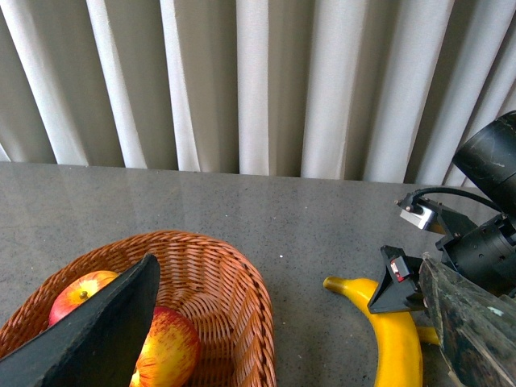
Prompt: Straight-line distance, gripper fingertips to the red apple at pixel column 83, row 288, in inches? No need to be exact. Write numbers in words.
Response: eleven inches

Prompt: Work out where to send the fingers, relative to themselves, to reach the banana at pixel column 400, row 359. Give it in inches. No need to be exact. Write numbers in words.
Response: right five inches, then down eight inches, then forward four inches

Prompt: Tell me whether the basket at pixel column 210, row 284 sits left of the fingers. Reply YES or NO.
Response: YES

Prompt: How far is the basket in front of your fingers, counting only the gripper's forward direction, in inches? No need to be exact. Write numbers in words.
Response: eight inches

